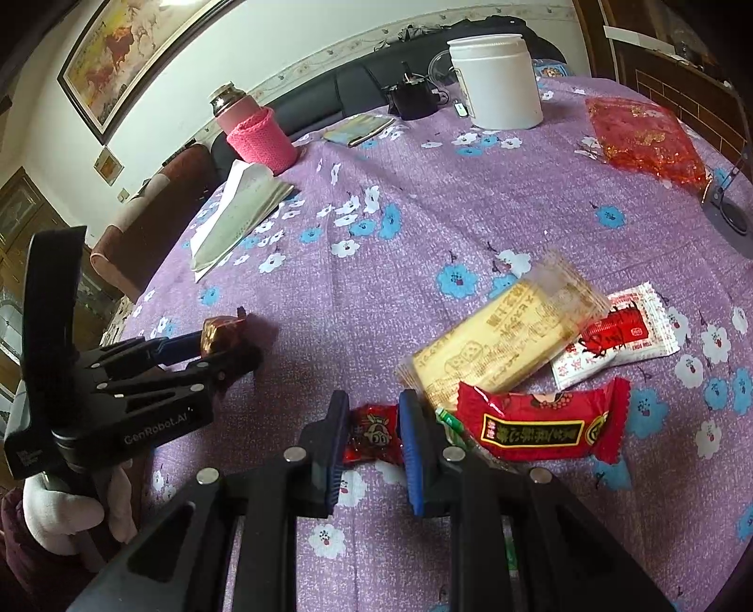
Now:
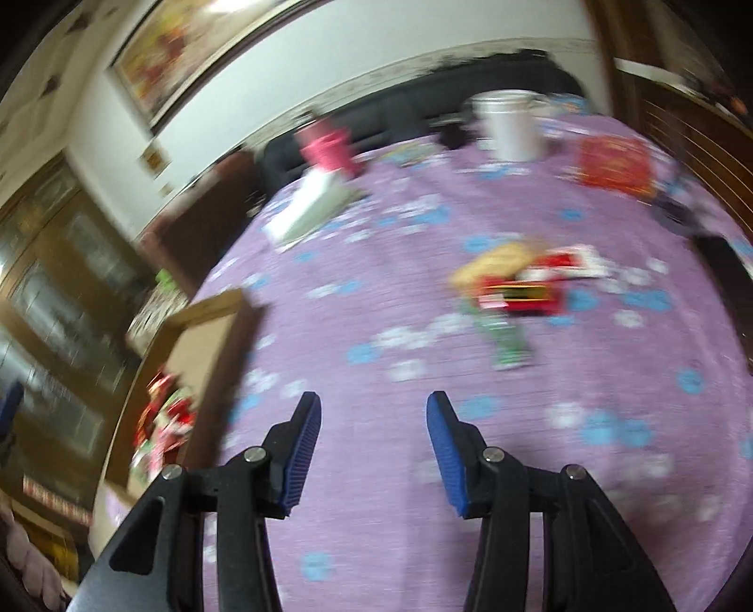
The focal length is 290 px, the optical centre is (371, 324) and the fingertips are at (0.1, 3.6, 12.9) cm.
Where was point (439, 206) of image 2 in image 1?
[387, 206]
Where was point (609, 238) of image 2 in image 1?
[669, 265]
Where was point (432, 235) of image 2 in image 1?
[373, 259]
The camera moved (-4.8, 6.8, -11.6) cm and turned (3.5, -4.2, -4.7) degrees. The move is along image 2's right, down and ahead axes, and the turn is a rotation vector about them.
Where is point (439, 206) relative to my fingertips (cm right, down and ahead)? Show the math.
In image 1: (387, 206)
Lens distortion: too large to triangulate
Depth by eye ≈ 31.7 cm
Right of the camera ≈ 8.0 cm
Down from the camera ≈ -13.9 cm
From the fingertips = (right, down, depth) - fingertips = (8.0, -13.9, 31.7) - (0.1, 3.6, 12.9) = (7.9, -17.5, 18.8) cm
If I closed now, would that point be between the fingertips? no
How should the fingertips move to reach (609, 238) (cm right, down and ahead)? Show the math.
In image 1: (669, 265)
Lens distortion: too large to triangulate
Depth by eye ≈ 19.8 cm
Right of the camera ≈ 22.7 cm
Down from the camera ≈ -8.2 cm
From the fingertips = (right, down, depth) - fingertips = (22.7, -8.2, 19.8) - (0.1, 3.6, 12.9) = (22.6, -11.8, 6.9) cm
If I closed now, would that point be between the fingertips? no
